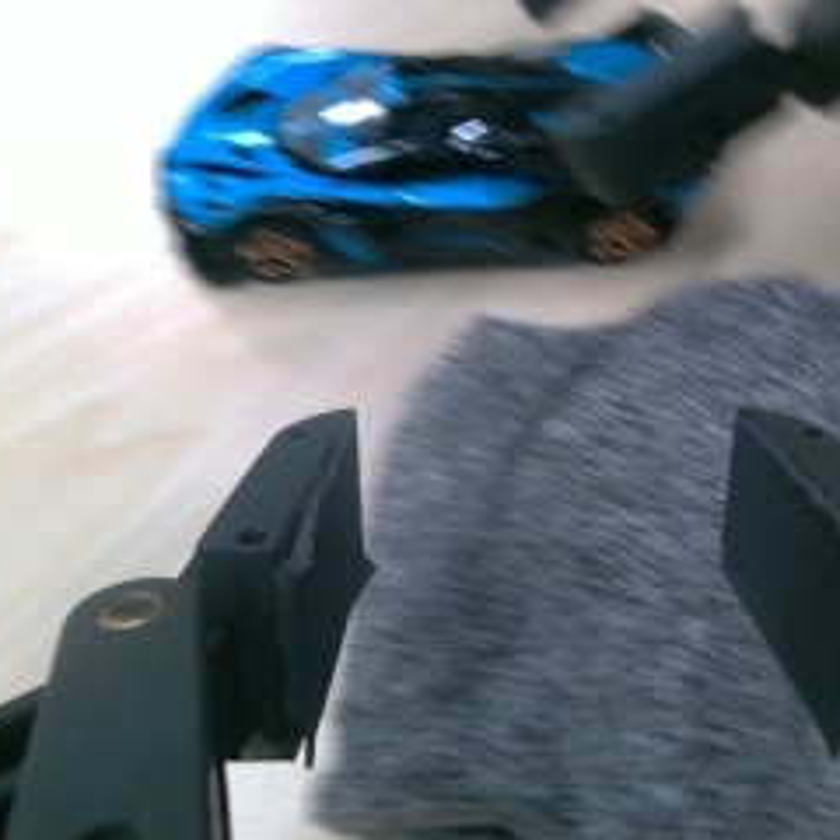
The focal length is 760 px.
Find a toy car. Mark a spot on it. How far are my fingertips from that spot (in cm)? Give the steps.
Where the fingertips would meet: pixel (537, 470), depth: about 11.4 cm
Toy car: pixel (355, 162), depth: about 19.1 cm
Forward = object depth - fingertip depth = 19.1 - 11.4 = 7.7 cm
Right of the fingertips: about -3.9 cm
Down from the fingertips: about -7.2 cm
Total distance = sqrt(forward^2 + right^2 + down^2) = sqrt(7.7^2 + (-3.9)^2 + (-7.2)^2) = 11.2 cm
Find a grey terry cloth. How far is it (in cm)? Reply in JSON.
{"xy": [568, 701], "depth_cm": 11.7}
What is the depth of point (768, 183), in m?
0.231
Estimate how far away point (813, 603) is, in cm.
7.4
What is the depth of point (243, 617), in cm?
6.6
